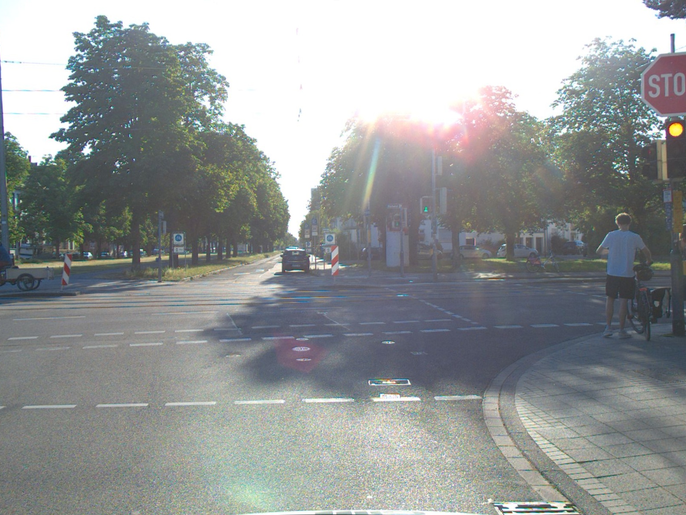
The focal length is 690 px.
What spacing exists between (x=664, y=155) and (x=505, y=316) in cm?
2546

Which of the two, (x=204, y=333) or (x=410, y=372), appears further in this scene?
(x=204, y=333)

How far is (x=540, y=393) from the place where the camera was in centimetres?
734

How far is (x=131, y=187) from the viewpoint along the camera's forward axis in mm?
35745

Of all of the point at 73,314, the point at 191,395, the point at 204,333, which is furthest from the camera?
the point at 73,314

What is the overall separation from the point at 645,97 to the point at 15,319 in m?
12.9

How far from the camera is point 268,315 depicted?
14.9 meters

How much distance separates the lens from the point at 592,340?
10.8m

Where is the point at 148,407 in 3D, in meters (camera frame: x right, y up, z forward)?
(-1.92, -1.41, 6.82)

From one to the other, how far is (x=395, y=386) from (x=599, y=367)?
2515 mm

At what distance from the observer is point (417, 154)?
38.3 metres

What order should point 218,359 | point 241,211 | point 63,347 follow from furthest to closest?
1. point 241,211
2. point 63,347
3. point 218,359

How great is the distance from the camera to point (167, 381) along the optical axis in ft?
26.9

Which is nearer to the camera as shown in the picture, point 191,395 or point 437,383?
point 191,395

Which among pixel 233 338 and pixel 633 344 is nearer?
pixel 633 344

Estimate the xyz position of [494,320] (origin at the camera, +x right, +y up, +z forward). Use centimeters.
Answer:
(293, -116, 1337)

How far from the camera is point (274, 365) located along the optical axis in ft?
29.8

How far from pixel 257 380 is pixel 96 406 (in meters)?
1.92

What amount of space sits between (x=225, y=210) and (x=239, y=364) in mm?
56260

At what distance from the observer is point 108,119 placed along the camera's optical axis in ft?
118

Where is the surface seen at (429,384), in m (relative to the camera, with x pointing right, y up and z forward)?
(0.99, -1.38, 7.91)

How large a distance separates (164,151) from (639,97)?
3045cm

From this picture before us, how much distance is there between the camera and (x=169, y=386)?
785 cm
